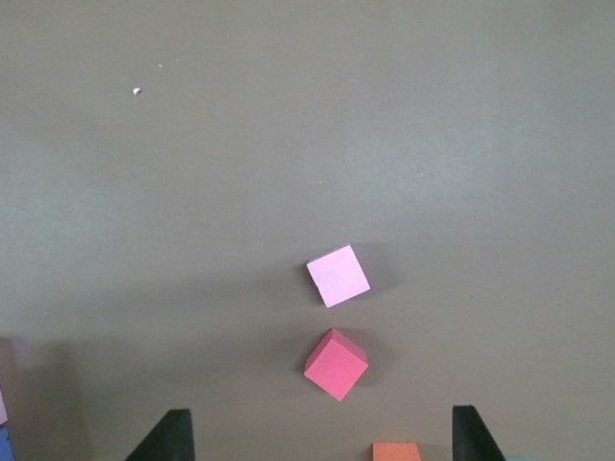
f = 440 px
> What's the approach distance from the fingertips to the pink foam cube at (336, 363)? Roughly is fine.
38 cm.
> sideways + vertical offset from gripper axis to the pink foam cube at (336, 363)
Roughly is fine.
Left by 1 cm, down by 12 cm.
